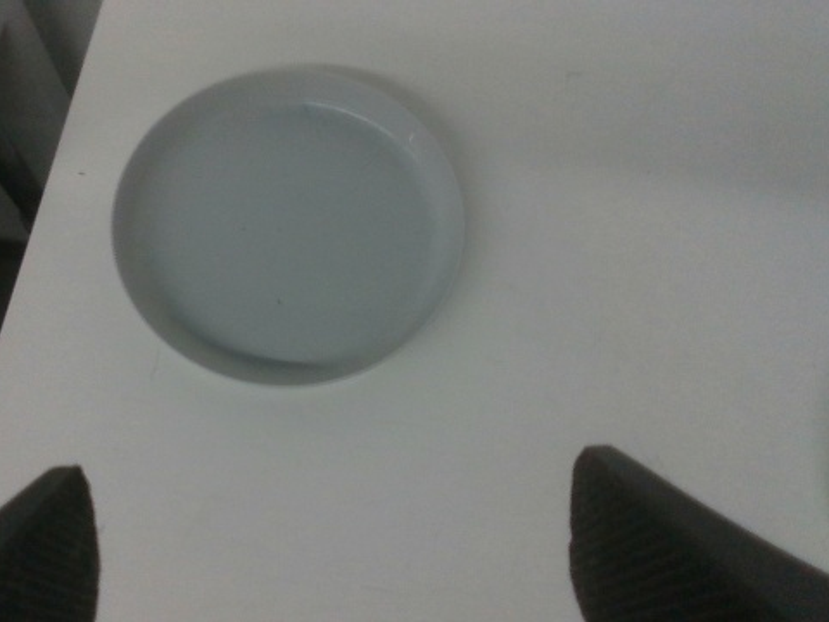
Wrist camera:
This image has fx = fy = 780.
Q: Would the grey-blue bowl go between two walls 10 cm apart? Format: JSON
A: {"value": false}
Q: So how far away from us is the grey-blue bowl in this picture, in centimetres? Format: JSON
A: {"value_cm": 42}
